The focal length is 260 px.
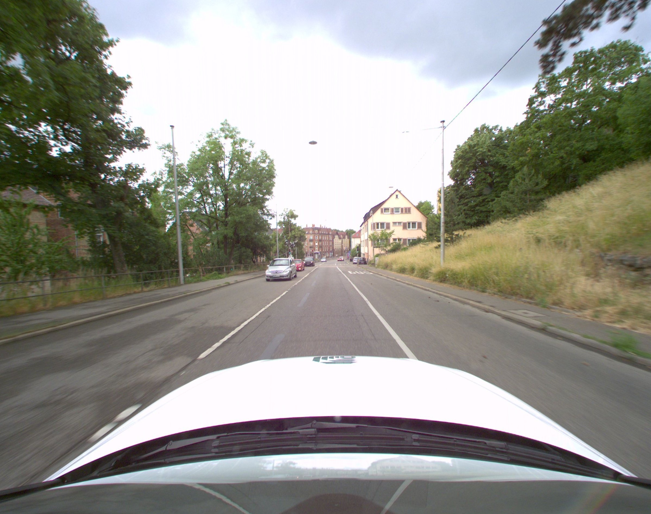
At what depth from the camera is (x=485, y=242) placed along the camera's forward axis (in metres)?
14.3

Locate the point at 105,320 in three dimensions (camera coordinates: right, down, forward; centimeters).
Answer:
(-608, 175, 744)

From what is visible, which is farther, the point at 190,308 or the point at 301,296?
the point at 301,296

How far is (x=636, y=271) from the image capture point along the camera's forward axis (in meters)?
7.19

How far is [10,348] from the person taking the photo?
5.21m

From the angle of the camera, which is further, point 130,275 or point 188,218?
point 188,218

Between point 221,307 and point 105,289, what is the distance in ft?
18.8

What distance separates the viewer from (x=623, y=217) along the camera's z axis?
875 cm

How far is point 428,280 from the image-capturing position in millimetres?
15441

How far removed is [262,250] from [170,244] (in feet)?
84.8

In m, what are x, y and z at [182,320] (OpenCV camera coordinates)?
(-3.71, 1.64, 6.95)

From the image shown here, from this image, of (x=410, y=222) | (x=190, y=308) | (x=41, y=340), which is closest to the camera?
(x=41, y=340)

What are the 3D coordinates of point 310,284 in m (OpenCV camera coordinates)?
(-0.81, 1.56, 15.24)

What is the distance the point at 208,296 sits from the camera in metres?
11.7

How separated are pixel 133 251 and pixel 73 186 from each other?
467 cm

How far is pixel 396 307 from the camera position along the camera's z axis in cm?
793

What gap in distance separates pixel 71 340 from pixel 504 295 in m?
11.7

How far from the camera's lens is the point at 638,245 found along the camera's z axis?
25.2ft

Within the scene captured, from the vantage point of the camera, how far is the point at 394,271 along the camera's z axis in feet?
82.5

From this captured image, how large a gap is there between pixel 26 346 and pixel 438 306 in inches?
386

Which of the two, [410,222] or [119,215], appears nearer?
[119,215]

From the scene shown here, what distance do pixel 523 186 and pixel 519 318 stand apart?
19890 millimetres

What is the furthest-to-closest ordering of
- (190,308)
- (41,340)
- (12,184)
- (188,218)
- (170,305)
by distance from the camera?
(188,218)
(12,184)
(170,305)
(190,308)
(41,340)
